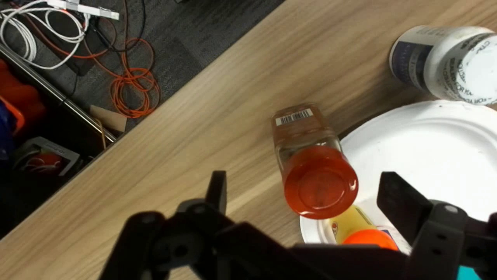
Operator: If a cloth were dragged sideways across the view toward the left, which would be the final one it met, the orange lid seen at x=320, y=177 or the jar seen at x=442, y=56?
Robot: The orange lid
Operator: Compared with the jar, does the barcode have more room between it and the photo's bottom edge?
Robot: No
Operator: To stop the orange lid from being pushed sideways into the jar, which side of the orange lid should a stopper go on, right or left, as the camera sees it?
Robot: Right
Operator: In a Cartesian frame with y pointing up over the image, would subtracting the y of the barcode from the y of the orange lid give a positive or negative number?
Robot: Negative
